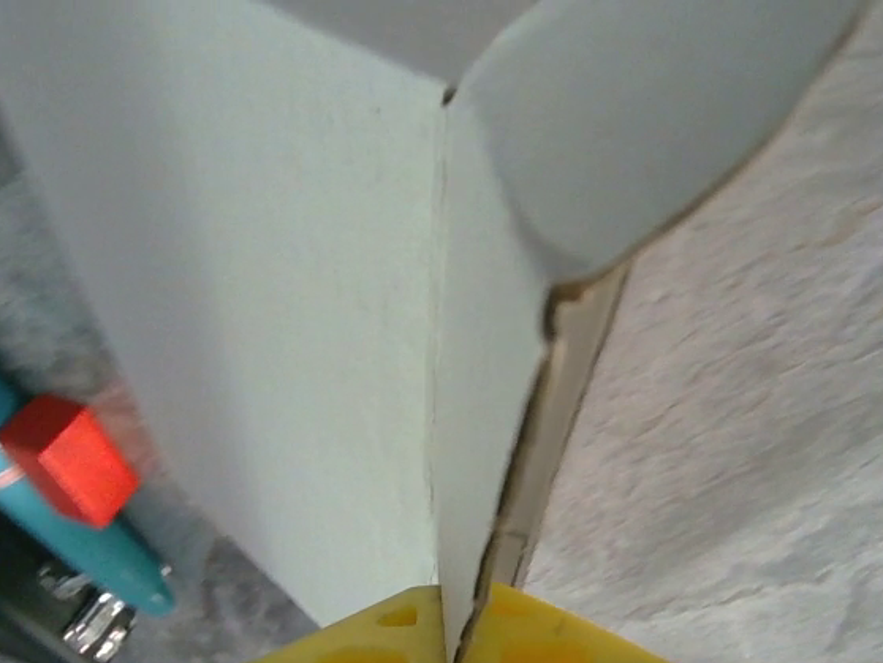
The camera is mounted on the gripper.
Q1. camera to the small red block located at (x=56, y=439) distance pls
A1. 27 centimetres

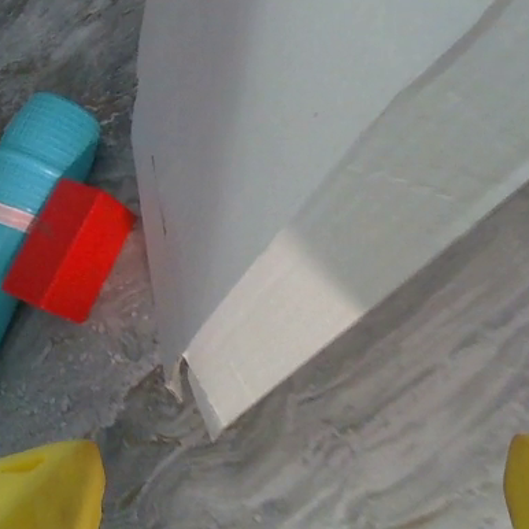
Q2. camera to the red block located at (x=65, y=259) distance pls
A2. 24 centimetres

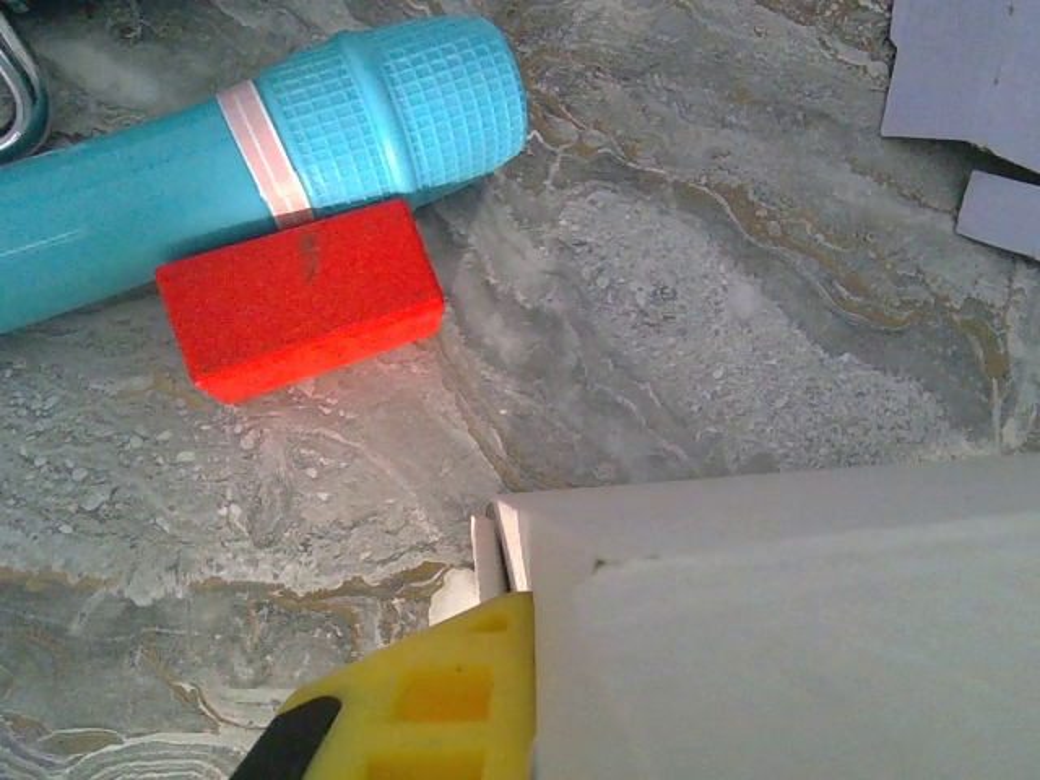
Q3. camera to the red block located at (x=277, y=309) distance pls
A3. 15 centimetres

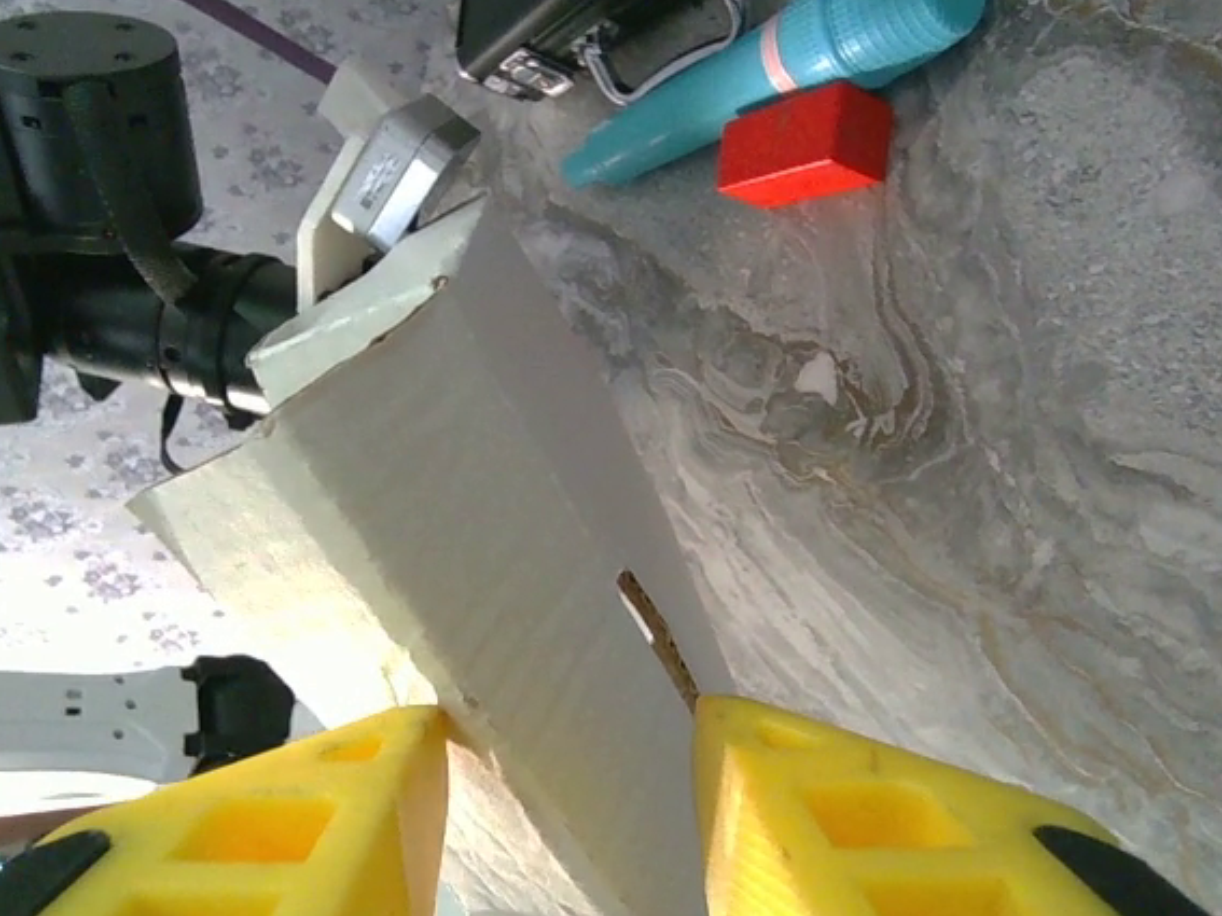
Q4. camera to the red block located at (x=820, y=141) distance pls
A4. 30 centimetres

